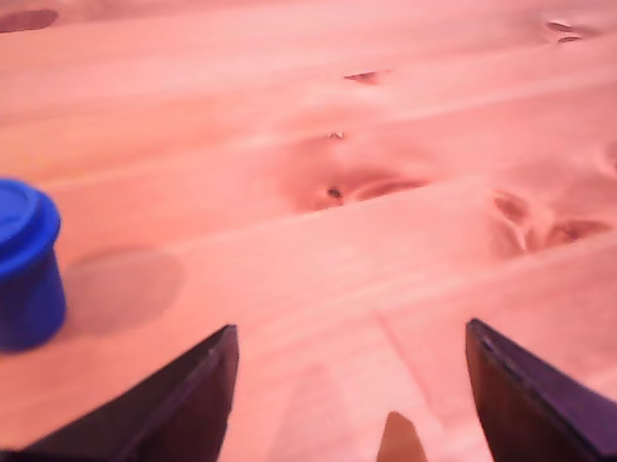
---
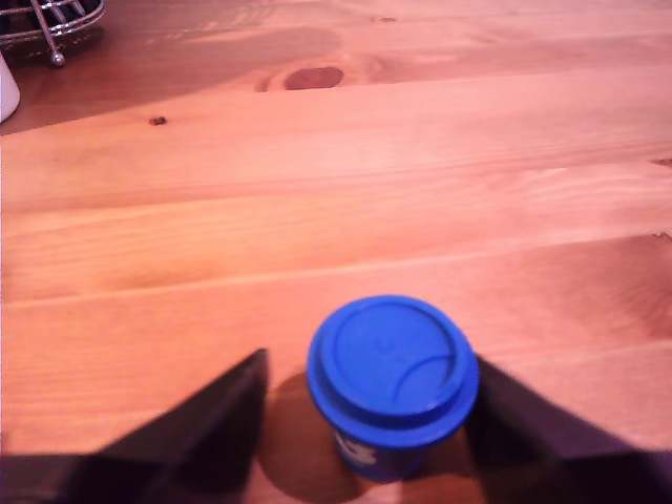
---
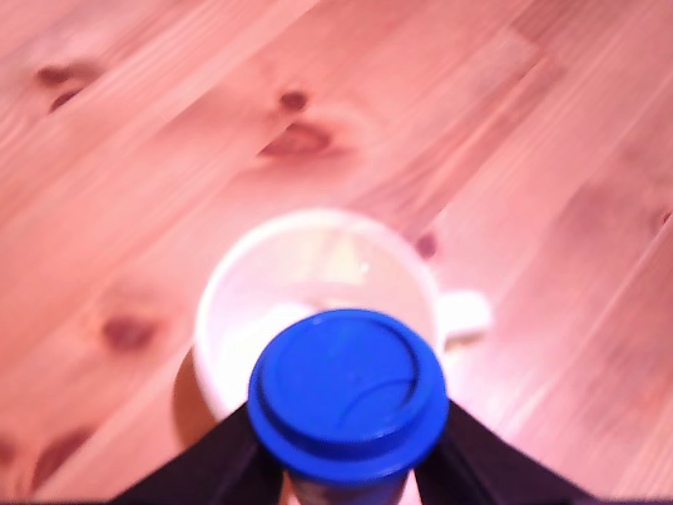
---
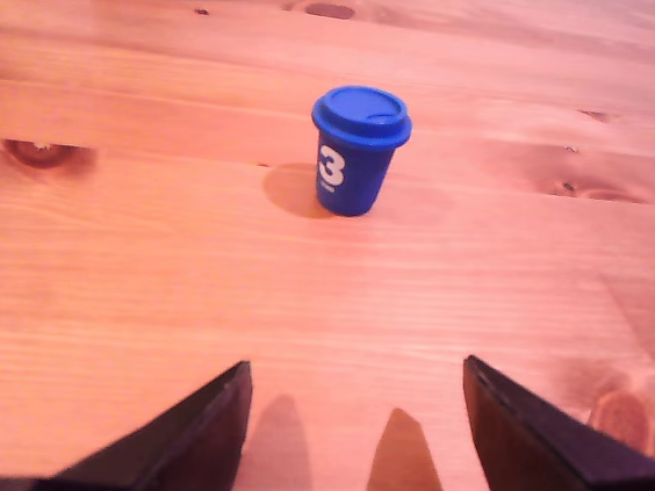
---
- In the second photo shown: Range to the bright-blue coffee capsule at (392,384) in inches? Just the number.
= 3.7
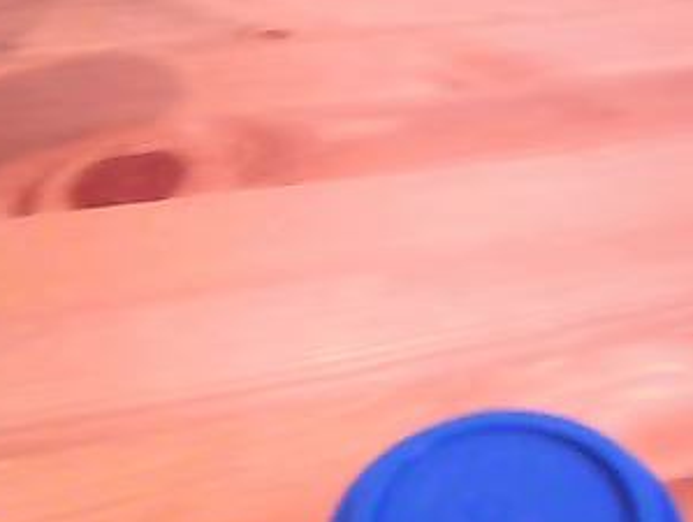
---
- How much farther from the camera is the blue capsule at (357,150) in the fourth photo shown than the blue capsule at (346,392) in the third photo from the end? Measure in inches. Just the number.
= 3.5
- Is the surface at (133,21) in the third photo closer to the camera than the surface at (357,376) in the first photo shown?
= no
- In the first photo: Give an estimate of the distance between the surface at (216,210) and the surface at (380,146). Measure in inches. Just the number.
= 3.1
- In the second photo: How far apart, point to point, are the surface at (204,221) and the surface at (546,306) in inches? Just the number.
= 5.1
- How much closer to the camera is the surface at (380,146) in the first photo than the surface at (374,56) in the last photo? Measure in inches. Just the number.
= 6.2
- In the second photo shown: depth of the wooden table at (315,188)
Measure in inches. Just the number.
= 8.1
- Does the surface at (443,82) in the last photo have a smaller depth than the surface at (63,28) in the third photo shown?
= no
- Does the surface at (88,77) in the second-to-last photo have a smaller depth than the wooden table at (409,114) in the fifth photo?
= yes
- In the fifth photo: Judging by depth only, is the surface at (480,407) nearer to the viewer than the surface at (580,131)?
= yes
